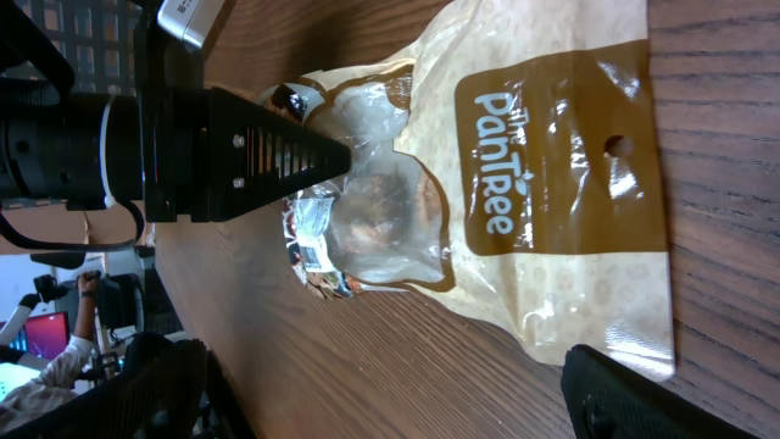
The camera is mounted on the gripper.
Question: Where does the packet at (505, 105) sit, left or right, with respect to the gripper?
1) left
2) right
Answer: 2

Question: What's the z-distance of the packet at (505, 105) from the camera?
1) 319 mm
2) 153 mm
Answer: 2

Question: How far is the packet at (505, 105) from the tool's pointing line, up or down, in the wrist camera image?
1) 47 mm down
2) 47 mm up
Answer: 2

